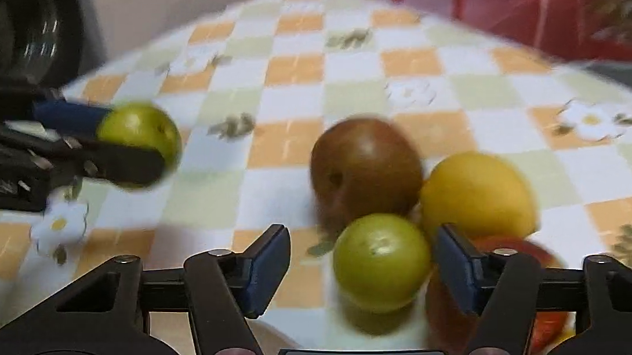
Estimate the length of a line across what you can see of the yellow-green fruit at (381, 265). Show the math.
Actual size ≈ 4.9 cm
Opposite edges: (379, 213), (384, 315)
Size in the image = √((384 − 379)² + (315 − 213)²) = 102 px
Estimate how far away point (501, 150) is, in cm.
29.9
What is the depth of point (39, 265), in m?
0.227
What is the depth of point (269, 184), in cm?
28.6
